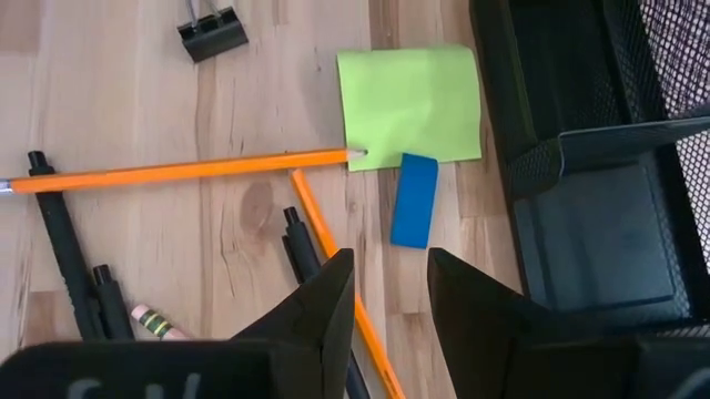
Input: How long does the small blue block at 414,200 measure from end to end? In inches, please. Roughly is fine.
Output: 2 inches
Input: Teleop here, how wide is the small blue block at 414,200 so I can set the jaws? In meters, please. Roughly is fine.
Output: 0.02 meters
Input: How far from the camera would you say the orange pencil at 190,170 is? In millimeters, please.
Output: 180 millimeters
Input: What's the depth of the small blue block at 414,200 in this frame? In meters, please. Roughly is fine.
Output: 0.19 meters
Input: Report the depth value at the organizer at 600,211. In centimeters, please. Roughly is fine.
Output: 20 centimeters
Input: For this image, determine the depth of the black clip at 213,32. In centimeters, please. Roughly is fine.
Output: 19 centimeters
